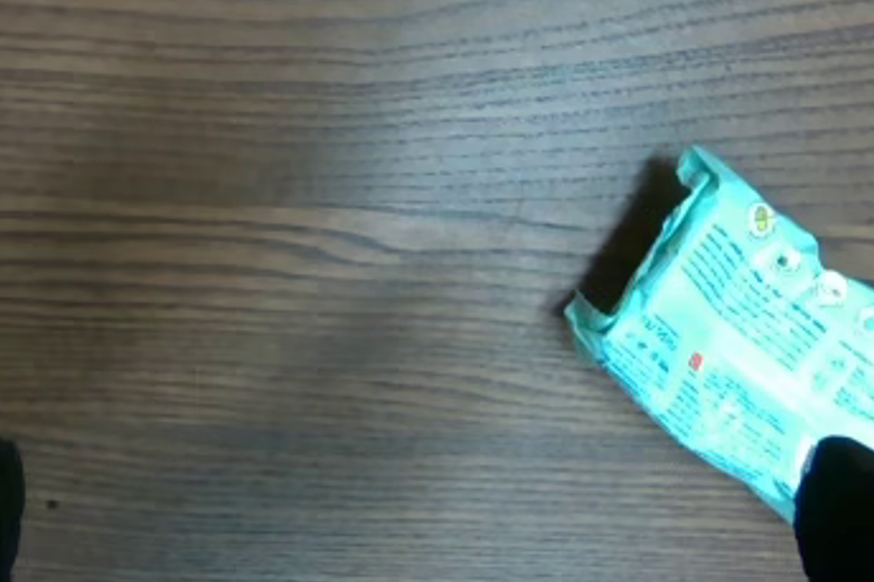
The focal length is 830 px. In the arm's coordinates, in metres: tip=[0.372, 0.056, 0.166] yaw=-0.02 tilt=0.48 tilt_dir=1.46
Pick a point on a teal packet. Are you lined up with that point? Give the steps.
Teal packet: pixel (758, 346)
Going straight down, the gripper lands at: (372, 298)
Offset right in the picture ≈ 0.116 m
Offset up in the picture ≈ -0.011 m
Picture right, in the arm's axes = (cos(yaw), sin(yaw)) = (cos(-0.02), sin(-0.02)) = (1.000, -0.020)
Picture up, in the arm's axes = (-sin(yaw), cos(yaw)) = (0.020, 1.000)
Move = offset right × picture right + offset up × picture up = 0.116 × (1.000, -0.020) + (-0.011) × (0.020, 1.000) = (0.116, -0.013) m
Target = tip + move = (0.372, 0.056) + (0.116, -0.013) = (0.488, 0.043) m
Distance to move = √(0.116² + (-0.013)²) = 0.117 m
Lined up (within 0.02 m)? 0.117 ≥ 0.02, so no
